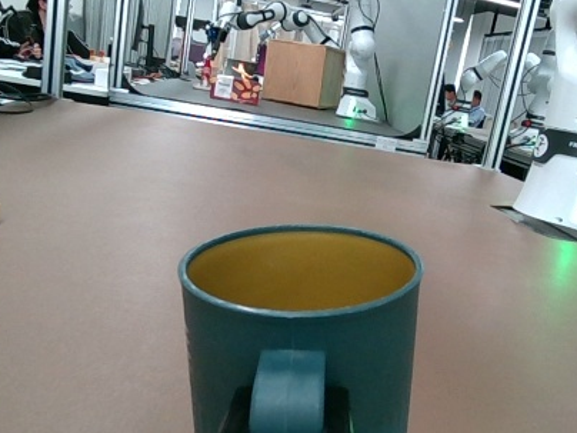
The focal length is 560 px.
What's the camera's distance to pixel (320, 77)? Give it in centimetres. A rough figure will do. 271 centimetres
Tell me how far into the scene the handle at (287, 410) sits, measured from the camera. Give it in centimetres. A rough figure will do. 13 centimetres
Say whether pixel (324, 240) sits closer to the lens than pixel (329, 355) does. No
How far away does the cup at (299, 320) sit from the point where this was shot? Give it in centimetres. A rough figure will do. 14 centimetres
How far away does pixel (106, 352) sit from the point where this was shot? Give it in centimetres. A rough figure will do. 30 centimetres
nearer the camera? pixel (289, 266) or pixel (473, 316) Pixel (289, 266)
Please tell me the depth of pixel (327, 195) as seen from the camera. Give it in centimetres. A rough figure will do. 78 centimetres
